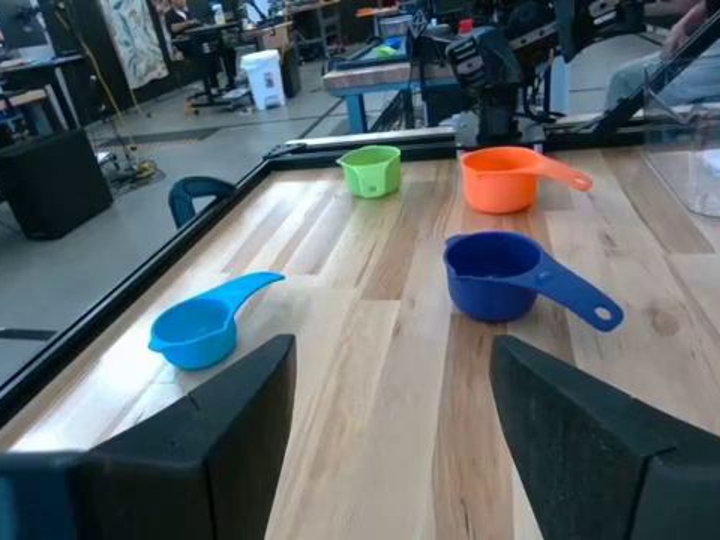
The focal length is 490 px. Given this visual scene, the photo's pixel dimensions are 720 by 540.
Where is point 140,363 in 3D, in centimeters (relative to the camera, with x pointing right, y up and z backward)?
(-18.6, -7.9, -40.7)

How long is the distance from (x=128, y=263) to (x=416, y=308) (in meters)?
2.60

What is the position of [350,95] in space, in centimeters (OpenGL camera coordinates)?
(-3.7, 65.2, -181.7)

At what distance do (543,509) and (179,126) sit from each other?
18.182 feet

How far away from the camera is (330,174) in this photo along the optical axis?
0.76 metres

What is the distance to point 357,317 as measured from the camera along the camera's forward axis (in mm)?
419

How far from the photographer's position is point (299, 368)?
1.223 ft

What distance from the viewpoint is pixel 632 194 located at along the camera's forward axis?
1.782 feet

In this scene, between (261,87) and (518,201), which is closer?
(518,201)

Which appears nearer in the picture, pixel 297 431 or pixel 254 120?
pixel 297 431

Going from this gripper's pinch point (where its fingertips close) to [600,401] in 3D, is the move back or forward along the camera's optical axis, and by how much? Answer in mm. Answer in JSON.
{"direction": "back", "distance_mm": 35}

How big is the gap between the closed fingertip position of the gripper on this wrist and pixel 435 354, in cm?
25.9

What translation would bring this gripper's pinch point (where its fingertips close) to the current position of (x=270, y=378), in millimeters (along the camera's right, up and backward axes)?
(-24, 1, 27)

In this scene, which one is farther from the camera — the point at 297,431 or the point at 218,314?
the point at 218,314

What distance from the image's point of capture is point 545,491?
0.274 feet

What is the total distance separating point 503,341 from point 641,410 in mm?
35

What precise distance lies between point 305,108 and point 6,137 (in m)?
2.67

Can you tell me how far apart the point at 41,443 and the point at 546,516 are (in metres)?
0.38

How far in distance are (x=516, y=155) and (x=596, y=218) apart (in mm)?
120

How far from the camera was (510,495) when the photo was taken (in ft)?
0.84

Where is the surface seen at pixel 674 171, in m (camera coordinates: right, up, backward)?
(0.343, 0.107, -0.530)

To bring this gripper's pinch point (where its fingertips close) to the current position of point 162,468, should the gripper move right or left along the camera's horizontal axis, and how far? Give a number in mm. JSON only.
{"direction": "left", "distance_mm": 28}

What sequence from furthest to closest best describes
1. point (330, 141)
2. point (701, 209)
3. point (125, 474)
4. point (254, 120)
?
point (254, 120) → point (330, 141) → point (701, 209) → point (125, 474)

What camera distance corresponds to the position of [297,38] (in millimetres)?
5363

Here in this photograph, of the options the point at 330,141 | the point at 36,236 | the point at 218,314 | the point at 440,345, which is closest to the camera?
the point at 440,345

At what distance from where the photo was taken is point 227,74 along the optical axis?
5.31m

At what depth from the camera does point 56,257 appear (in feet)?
9.45
